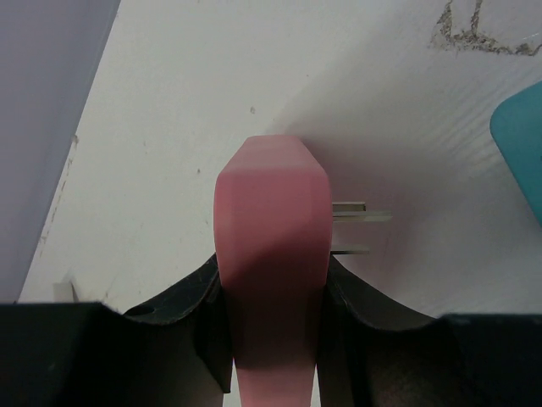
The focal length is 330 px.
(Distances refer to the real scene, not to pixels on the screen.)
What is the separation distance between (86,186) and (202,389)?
0.407 metres

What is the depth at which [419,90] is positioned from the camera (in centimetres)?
16.1

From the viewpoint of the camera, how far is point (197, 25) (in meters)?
0.249

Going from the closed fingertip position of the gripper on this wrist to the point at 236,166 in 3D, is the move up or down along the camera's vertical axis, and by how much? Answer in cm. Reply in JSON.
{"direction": "up", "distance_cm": 2.9}

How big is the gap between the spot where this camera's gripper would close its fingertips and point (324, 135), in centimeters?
8.3

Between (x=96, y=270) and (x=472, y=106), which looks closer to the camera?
(x=472, y=106)

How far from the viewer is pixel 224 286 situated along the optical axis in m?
0.095

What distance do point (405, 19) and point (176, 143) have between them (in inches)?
7.82

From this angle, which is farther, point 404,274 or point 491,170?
point 404,274

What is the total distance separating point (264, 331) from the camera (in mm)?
102

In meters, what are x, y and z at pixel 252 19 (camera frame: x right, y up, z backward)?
(-0.016, 0.124, -0.217)

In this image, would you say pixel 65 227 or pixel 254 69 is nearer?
pixel 254 69

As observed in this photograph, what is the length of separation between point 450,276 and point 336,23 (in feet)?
0.483

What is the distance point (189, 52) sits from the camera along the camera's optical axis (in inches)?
10.20

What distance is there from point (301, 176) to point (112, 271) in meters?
0.389

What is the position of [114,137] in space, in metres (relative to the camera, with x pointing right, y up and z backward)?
(-0.173, 0.075, -0.350)

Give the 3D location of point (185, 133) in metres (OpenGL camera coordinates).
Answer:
(-0.077, 0.063, -0.277)

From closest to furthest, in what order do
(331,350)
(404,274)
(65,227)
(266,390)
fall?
(331,350) → (266,390) → (404,274) → (65,227)

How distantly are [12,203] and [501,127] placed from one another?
624 millimetres

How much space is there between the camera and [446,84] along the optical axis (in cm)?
15.4

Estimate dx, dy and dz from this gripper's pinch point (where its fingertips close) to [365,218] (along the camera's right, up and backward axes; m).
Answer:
(0.049, 0.013, -0.032)

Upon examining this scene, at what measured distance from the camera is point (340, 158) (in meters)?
0.193

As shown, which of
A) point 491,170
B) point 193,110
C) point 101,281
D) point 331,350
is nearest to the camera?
point 331,350

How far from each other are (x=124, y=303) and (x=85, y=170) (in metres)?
0.170

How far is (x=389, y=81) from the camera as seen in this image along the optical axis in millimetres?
169

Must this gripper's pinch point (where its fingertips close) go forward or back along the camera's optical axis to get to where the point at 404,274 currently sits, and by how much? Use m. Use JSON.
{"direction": "forward", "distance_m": 0.030}

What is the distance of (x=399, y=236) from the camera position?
0.584ft
